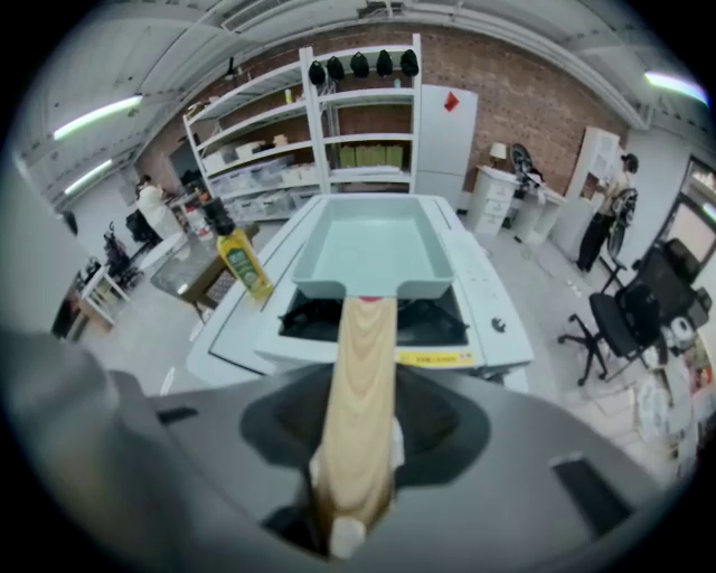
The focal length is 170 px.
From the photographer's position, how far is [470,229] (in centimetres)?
200.3

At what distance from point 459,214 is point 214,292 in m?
3.248

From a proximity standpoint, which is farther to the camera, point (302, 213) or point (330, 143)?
point (330, 143)

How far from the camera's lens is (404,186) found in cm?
211.8

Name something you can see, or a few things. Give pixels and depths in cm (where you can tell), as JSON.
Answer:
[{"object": "stove", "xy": [492, 330], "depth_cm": 16.5}, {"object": "handle", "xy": [358, 382]}, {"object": "bottle", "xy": [238, 263], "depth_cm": 25.3}, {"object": "pan", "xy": [376, 252]}]

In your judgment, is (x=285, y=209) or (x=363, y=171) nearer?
(x=363, y=171)

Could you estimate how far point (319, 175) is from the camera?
1.698m

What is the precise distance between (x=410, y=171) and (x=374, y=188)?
2.261 feet

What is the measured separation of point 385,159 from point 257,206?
6.036 feet

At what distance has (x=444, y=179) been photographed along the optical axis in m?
1.559

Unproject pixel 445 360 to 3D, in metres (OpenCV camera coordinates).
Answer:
(0.083, 0.080, 0.149)

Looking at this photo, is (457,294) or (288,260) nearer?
(457,294)

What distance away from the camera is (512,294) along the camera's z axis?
4.063 feet

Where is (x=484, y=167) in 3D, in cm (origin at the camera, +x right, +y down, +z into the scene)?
(162.4, -152.7, 168.2)

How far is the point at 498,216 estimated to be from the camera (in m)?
1.722

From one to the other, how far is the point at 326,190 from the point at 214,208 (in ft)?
6.320

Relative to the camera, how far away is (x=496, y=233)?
1886 mm

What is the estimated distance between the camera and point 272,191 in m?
2.085
